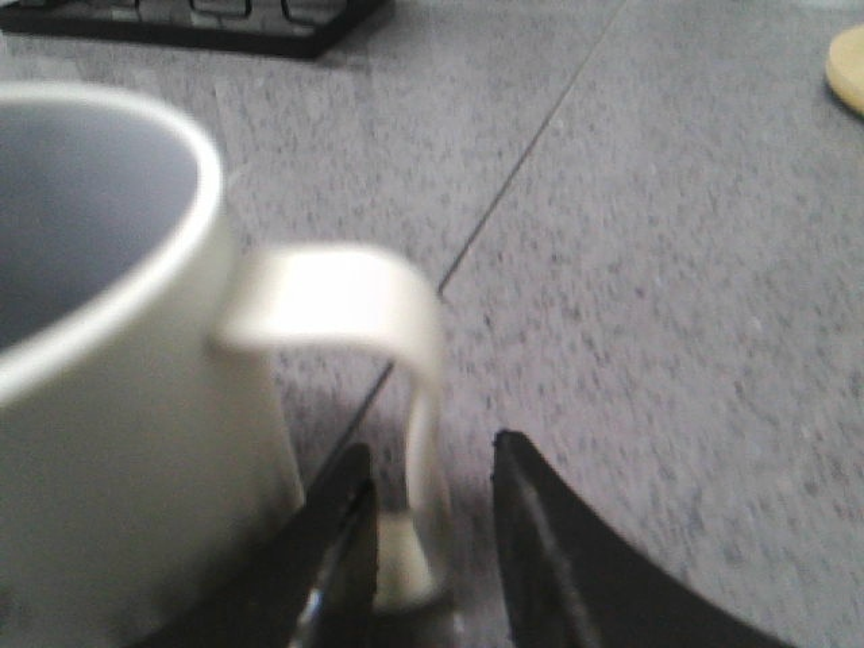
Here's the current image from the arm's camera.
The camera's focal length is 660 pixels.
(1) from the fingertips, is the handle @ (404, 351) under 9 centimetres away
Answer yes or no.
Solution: Yes
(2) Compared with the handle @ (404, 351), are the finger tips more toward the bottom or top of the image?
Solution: Bottom
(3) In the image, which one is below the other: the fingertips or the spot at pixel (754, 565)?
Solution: The spot at pixel (754, 565)
